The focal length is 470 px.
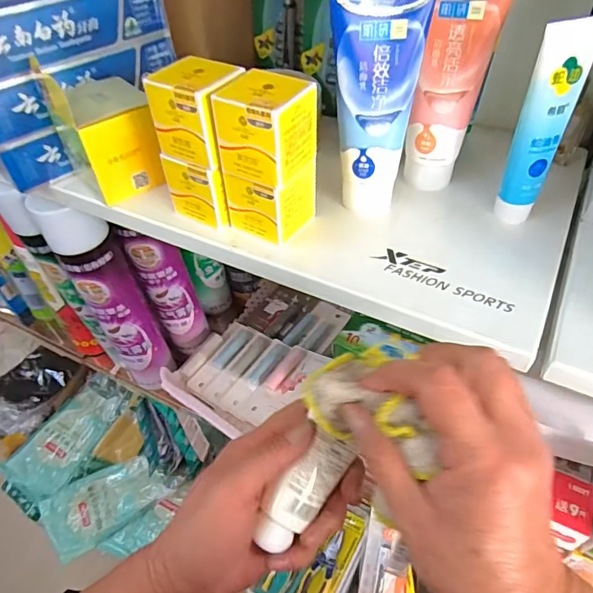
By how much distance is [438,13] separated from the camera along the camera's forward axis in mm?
332

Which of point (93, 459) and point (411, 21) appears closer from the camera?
point (411, 21)

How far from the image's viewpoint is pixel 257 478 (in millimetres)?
255

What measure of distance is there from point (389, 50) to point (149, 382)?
54.8 centimetres

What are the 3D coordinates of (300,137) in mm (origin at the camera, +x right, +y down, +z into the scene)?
(3, -107, 321)

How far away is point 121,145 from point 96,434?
950 mm

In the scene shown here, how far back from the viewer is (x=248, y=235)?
1.229ft

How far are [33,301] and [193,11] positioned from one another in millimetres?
567

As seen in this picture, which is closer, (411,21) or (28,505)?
(411,21)

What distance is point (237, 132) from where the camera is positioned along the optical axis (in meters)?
0.312

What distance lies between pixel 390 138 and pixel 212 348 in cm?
43.6

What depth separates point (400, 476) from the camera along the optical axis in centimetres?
21.6

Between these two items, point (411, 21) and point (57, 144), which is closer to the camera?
point (411, 21)

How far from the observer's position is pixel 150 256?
0.581m

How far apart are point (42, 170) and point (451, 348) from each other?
394 millimetres

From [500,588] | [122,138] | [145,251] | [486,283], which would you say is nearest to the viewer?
[500,588]

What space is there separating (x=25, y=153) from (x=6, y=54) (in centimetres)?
7.7

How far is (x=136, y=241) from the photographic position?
563 mm

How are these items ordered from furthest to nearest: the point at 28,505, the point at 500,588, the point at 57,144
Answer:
the point at 28,505 > the point at 57,144 > the point at 500,588

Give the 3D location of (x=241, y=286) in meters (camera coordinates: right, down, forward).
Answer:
(-0.093, -0.015, 0.800)

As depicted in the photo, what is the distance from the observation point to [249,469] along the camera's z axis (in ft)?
0.834

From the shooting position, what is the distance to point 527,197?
0.363 meters

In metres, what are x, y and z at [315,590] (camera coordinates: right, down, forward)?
(0.040, 0.608, 0.928)
